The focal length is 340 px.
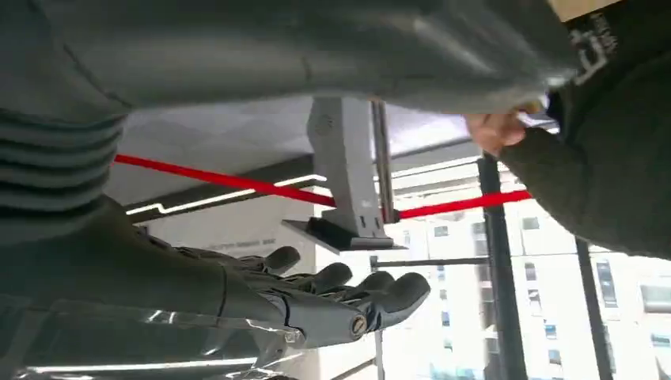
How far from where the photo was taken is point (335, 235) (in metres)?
1.269
